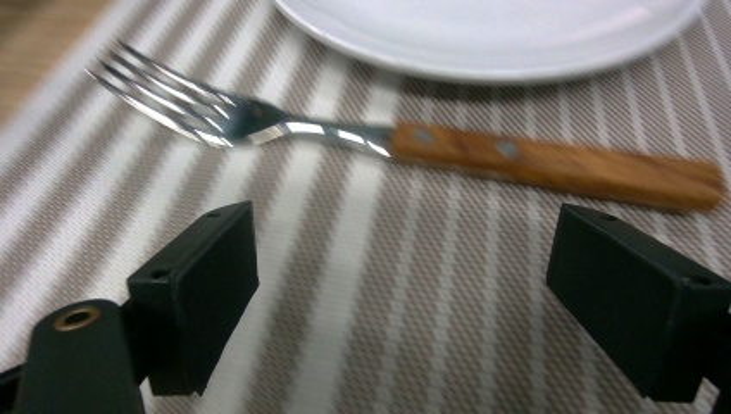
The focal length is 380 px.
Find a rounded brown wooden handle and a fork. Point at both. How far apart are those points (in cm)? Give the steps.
Rounded brown wooden handle: pixel (671, 183), depth ≈ 11.0 cm
Fork: pixel (224, 119), depth ≈ 14.3 cm
Gap in the image plane ≈ 14.7 cm
Depth gap = 14.3 − 11.0 = 3.3 cm
Straight-line distance = √(gap in the image plane² + depth gap²) = √(14.7² + 3.3²) = 15.1 cm
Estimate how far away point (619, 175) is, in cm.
11.2
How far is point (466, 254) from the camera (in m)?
0.11
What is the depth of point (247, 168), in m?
0.13
